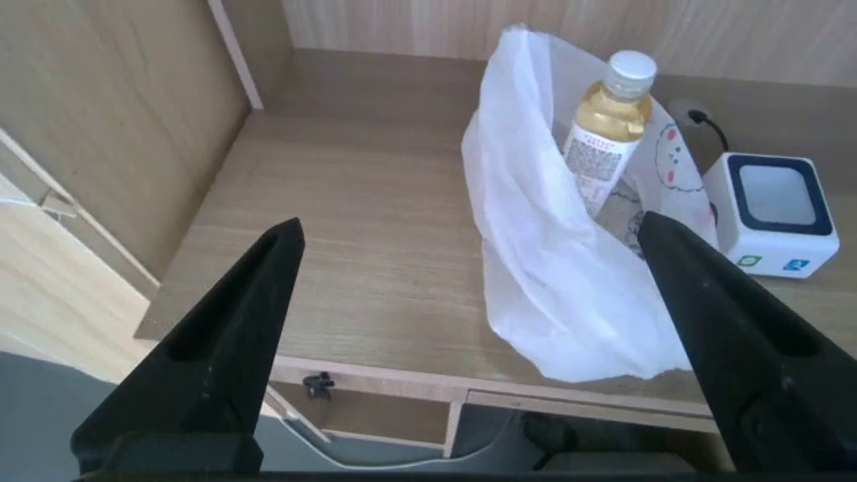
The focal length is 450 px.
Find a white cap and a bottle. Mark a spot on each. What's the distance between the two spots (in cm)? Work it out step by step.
White cap: at (630, 79), depth ≈ 35.1 cm
Bottle: at (613, 111), depth ≈ 37.5 cm
Difference in the image plane ≈ 1.9 cm
Depth difference = 37.5 - 35.1 = 2.4 cm
Distance = √(difference in the image plane² + depth difference²) = √(1.9² + 2.4²) = 3.1 cm
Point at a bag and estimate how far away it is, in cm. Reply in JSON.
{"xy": [576, 307], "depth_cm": 35.7}
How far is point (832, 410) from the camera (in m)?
0.070
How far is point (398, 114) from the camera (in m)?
0.585
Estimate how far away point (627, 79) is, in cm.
35.2
